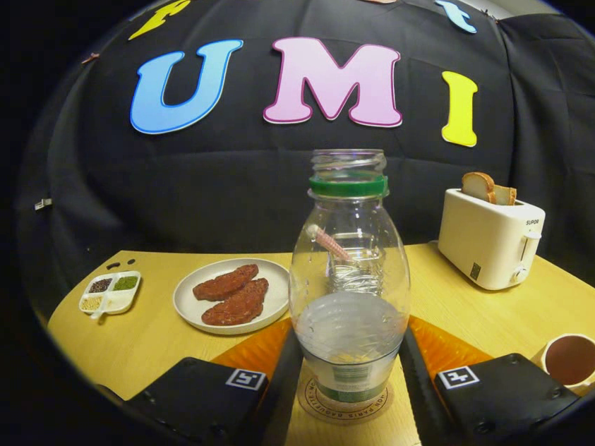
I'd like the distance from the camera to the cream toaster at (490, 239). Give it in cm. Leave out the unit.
25.7
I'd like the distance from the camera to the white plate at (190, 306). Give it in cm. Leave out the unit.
32.0
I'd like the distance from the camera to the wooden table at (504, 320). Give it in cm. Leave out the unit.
19.7
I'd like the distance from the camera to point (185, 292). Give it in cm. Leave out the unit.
34.6
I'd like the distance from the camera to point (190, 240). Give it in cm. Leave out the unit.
54.8
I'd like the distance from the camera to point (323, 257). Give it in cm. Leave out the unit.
9.0
